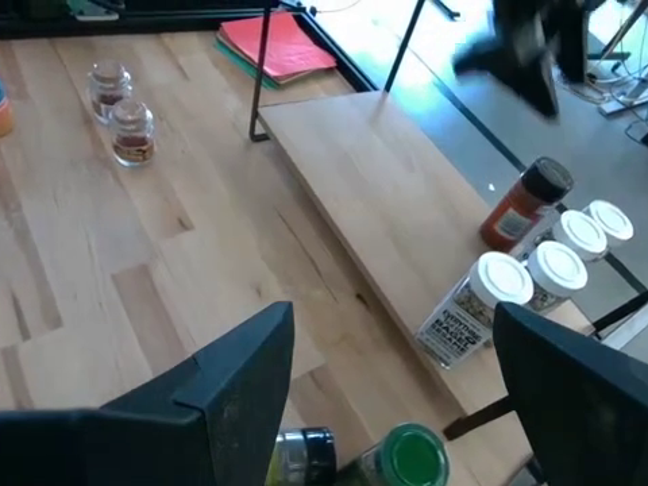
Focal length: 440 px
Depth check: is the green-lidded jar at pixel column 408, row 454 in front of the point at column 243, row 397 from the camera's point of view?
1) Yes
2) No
2)
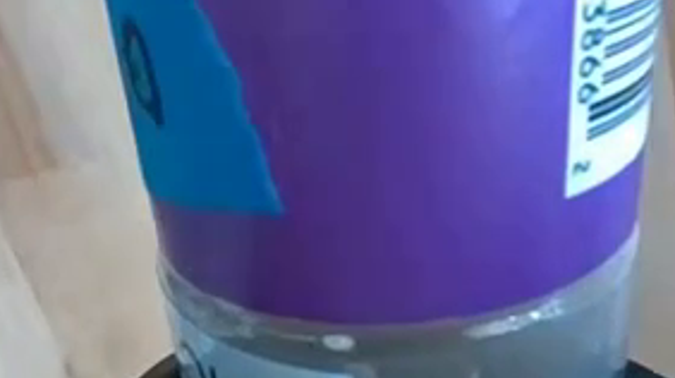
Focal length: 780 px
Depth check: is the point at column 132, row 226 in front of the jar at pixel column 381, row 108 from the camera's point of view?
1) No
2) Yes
1)
